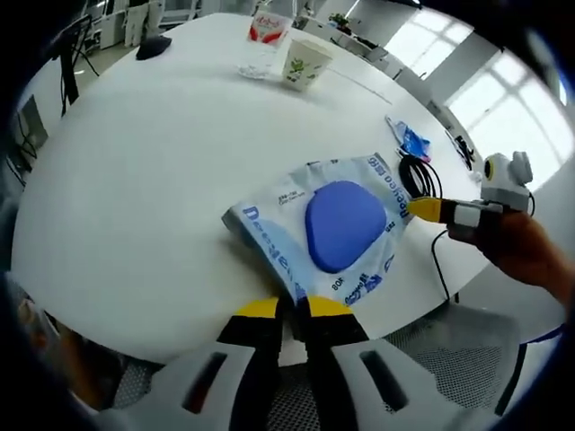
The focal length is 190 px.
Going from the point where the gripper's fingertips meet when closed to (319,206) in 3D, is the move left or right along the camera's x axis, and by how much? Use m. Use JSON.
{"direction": "right", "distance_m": 0.025}

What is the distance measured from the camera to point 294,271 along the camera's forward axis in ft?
0.417

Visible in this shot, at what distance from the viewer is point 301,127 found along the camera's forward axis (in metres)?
0.223

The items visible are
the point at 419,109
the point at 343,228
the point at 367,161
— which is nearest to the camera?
the point at 343,228

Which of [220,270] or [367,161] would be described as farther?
[367,161]

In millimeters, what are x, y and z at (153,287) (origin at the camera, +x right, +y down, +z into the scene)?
(-98, 52, 99)

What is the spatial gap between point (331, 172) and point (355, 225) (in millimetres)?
61

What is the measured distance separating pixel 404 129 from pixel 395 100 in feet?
1.130

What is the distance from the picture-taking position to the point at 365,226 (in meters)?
0.169

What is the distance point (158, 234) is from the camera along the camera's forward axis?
115 millimetres

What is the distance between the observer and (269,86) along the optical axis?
0.241m

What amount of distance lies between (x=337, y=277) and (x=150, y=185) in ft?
0.572

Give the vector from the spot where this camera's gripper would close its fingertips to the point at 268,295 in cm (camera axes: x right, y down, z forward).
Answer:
(-1.6, 1.1, 0.6)

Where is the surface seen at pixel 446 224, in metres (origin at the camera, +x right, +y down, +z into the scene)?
(0.174, 0.012, 0.161)

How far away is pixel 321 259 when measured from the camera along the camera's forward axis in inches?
5.52

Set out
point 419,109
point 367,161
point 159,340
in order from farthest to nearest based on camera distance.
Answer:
1. point 419,109
2. point 367,161
3. point 159,340

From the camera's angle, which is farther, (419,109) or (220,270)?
(419,109)

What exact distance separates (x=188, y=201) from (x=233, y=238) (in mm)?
47

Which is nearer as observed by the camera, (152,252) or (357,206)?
(152,252)

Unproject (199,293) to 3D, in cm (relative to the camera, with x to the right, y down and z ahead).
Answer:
(-6.5, 5.5, 11.2)

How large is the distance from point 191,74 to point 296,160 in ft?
0.714

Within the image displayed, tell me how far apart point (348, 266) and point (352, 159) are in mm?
128

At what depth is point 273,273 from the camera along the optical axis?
4.65 inches

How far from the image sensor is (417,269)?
0.684 ft

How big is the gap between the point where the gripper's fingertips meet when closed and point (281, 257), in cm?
2.2

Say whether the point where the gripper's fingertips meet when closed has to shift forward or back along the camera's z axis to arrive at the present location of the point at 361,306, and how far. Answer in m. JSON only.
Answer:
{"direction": "forward", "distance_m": 0.032}

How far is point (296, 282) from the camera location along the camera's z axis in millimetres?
124
